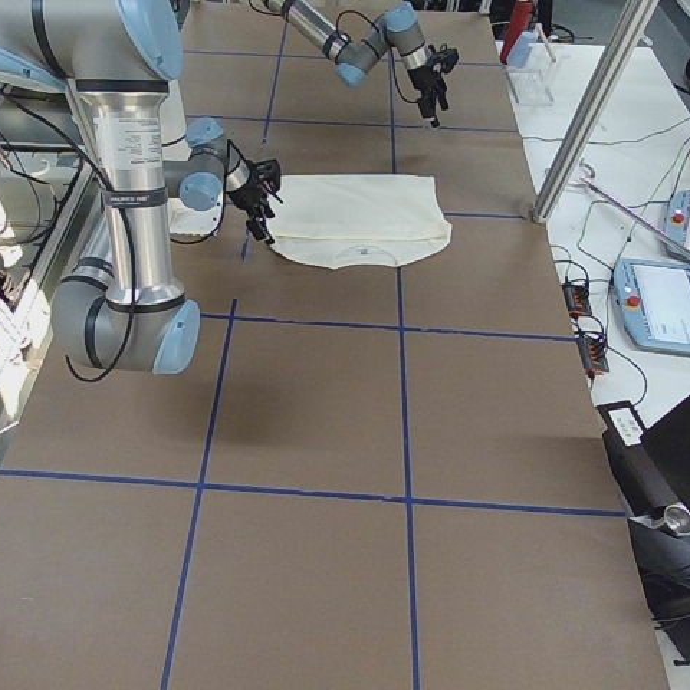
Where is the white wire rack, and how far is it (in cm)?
(531, 82), 200.7 cm
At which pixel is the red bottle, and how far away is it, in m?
(518, 22), 1.981 m
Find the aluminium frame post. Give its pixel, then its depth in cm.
(634, 25), 101.3 cm
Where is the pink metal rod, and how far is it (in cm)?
(673, 239), 150.2 cm
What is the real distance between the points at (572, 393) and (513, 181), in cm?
69.8
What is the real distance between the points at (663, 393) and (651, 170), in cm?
87.4
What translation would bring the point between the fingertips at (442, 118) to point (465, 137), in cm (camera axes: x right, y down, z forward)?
9.9, 1.6, 10.4
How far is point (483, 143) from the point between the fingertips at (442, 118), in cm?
17.8
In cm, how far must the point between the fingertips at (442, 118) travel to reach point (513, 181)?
27.9
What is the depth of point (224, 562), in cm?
94.0
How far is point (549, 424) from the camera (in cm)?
109.6
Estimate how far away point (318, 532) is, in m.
0.97
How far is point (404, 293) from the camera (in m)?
1.30
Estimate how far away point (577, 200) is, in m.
1.65
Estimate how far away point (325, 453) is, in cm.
105.8
